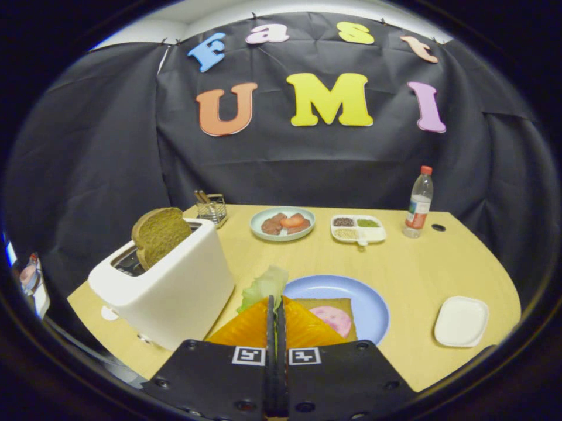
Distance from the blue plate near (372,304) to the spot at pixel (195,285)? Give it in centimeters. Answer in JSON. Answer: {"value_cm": 27.4}
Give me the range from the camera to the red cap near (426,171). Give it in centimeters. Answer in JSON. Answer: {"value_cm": 38.6}
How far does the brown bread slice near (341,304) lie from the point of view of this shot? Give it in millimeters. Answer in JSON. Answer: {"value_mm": 250}
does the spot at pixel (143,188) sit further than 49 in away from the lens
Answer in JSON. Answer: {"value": false}
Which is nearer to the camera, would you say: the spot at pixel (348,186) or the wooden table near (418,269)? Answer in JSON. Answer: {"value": "wooden table near (418,269)"}
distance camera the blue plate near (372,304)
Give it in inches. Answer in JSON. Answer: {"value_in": 9.7}
